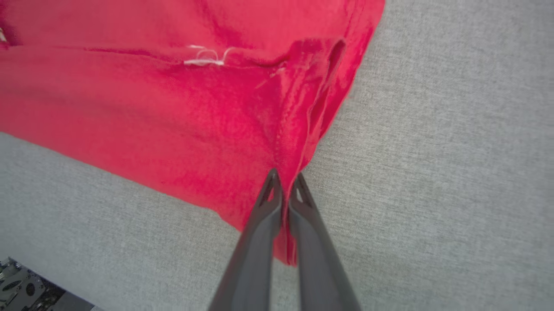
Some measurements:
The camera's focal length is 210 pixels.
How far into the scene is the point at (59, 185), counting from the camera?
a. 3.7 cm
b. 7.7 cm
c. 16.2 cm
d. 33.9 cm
c
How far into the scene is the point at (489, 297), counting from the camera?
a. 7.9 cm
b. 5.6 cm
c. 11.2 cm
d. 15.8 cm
c
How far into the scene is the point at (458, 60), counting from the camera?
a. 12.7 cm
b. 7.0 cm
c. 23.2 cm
a
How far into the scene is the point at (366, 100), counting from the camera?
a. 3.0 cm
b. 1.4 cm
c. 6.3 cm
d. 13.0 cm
d
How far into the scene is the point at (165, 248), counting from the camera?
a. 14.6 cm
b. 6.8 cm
a
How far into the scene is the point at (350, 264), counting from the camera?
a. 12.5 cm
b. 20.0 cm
a
